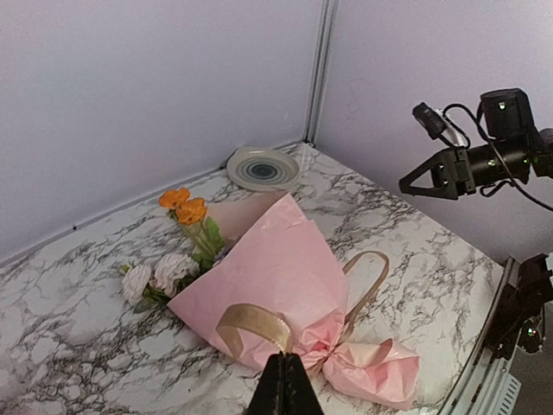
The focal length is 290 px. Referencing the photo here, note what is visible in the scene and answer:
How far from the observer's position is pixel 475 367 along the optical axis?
0.375m

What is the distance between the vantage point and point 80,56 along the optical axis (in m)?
0.392

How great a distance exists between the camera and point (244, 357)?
13.82 inches

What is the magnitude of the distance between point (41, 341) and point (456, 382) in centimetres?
67.8

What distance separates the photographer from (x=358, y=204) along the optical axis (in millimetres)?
691

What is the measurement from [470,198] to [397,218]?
0.697ft

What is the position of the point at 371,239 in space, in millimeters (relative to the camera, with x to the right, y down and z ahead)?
(189, 56, 597)

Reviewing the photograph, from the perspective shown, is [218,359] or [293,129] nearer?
[218,359]

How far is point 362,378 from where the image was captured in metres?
0.326

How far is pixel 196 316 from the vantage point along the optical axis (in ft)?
1.209

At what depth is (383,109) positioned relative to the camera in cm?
74.3

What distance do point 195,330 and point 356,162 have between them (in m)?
0.702

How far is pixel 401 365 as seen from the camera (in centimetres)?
32.5

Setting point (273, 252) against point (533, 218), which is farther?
point (533, 218)

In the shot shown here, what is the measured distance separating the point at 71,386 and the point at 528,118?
2.433 ft

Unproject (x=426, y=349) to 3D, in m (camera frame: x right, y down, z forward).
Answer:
(0.237, 0.224, 0.404)

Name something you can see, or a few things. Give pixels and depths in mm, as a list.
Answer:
- paper [380, 372]: 327 mm
- pale roses [164, 272]: 420 mm
